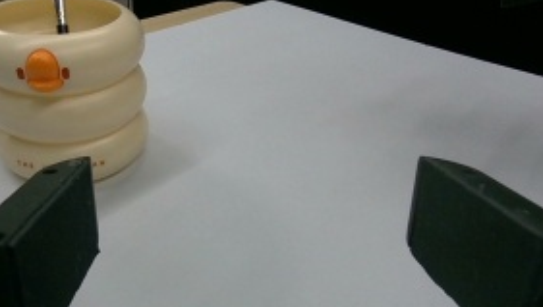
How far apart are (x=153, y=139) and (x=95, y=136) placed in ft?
0.239

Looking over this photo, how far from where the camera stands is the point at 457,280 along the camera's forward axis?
9.0 centimetres

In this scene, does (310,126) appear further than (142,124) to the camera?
Yes

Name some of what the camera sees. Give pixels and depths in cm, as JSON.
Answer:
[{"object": "holder", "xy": [55, 87], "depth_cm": 20.7}]

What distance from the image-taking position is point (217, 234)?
0.244 meters

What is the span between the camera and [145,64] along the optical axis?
421mm

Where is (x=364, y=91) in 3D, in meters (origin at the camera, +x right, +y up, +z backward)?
(0.091, 0.062, -0.433)

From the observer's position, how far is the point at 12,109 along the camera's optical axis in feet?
0.718

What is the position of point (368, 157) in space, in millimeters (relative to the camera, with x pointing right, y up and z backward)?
(73, -3, -336)

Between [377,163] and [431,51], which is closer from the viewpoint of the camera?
[377,163]

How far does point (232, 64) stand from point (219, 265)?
27.1 cm

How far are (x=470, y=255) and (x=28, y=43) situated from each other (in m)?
0.214

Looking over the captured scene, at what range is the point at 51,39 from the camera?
0.671 feet

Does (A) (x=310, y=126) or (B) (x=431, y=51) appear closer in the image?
(A) (x=310, y=126)

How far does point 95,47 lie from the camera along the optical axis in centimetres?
21.5

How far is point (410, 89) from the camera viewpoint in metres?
0.449

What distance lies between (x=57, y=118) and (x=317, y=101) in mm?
244

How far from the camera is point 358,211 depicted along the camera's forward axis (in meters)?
0.281
